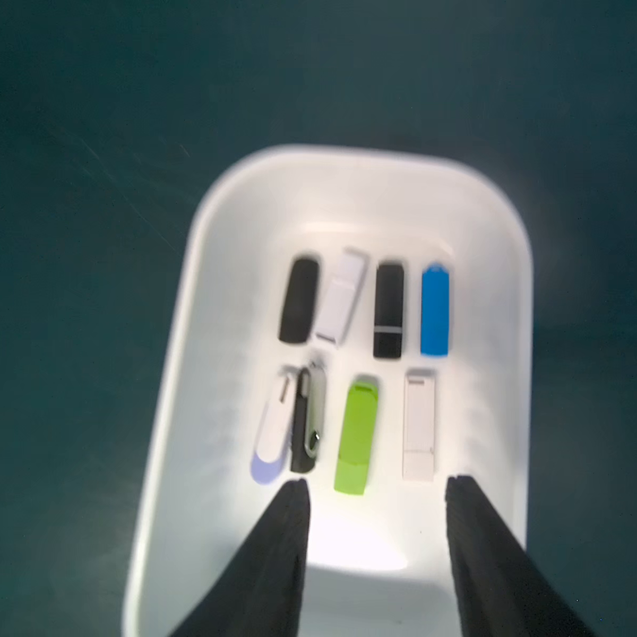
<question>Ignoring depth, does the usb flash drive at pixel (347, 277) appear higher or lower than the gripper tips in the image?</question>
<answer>higher</answer>
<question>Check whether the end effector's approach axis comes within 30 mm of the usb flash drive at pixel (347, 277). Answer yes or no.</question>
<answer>yes</answer>
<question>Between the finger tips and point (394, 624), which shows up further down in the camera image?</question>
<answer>point (394, 624)</answer>
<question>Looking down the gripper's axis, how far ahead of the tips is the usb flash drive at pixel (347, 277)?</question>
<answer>about 152 mm</answer>
